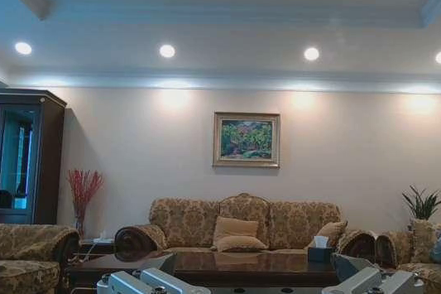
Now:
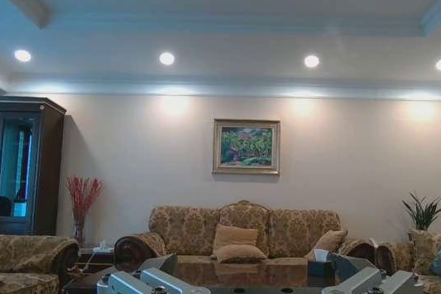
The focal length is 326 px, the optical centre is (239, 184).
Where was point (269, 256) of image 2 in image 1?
[269, 247]
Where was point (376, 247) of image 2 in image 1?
[375, 238]
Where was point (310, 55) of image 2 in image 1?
[310, 48]
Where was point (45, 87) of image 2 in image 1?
[45, 80]
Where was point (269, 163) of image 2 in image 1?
[269, 156]
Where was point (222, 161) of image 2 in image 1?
[222, 155]
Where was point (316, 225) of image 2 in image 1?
[316, 217]
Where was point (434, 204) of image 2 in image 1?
[434, 197]
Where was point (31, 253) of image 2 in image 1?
[31, 242]
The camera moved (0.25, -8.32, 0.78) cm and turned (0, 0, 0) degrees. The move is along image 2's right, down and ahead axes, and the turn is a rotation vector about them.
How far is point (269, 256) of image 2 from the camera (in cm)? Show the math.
Match in image 1: (269, 247)
Lens distortion: small
Corrected for the turn = (269, 247) rotated by (0, 0, 0) degrees = (269, 247)
Parallax in y = 247 - 256 = -9 px, too small to triangulate
Estimated depth ≈ 343.2 cm
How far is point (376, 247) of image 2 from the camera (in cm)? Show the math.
Match in image 1: (375, 238)
Lens distortion: small
Corrected for the turn = (375, 238) rotated by (0, 0, 0) degrees = (375, 238)
Parallax in y = 238 - 247 = -9 px, too small to triangulate
Estimated depth ≈ 285.1 cm
